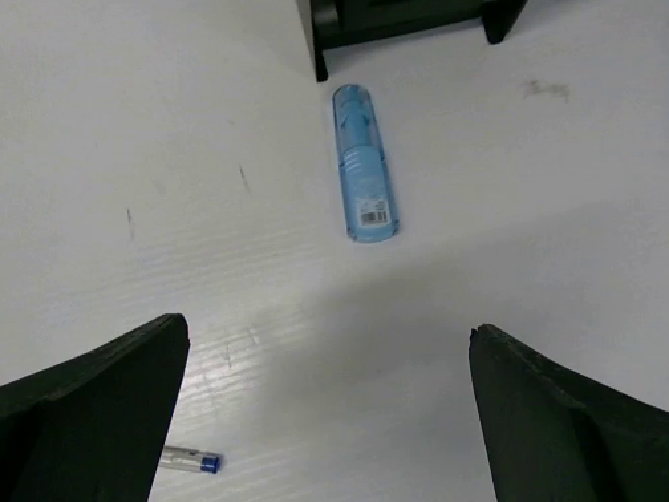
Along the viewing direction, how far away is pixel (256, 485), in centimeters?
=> 25.8 cm
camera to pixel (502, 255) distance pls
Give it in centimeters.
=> 27.7 cm
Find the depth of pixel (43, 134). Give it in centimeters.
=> 28.7 cm
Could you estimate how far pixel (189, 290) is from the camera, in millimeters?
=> 274 mm
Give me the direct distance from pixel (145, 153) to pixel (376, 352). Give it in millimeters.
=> 164 mm
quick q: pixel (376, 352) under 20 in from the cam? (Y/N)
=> Y
